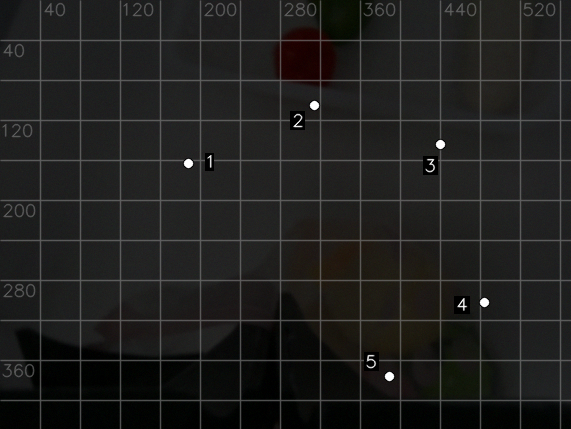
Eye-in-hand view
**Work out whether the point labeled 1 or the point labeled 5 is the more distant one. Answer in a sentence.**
The point labeled 1 is deeper.

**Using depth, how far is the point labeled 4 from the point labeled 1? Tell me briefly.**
Approximately 339 millimeters.

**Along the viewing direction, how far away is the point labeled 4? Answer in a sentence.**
The point labeled 4 sits about 391 millimeters away.

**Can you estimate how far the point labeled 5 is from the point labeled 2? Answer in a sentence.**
It's about 287 millimeters.

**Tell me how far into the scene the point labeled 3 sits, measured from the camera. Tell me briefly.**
Approximately 440 millimeters.

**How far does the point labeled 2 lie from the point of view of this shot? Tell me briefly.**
Depth: 495 millimeters.

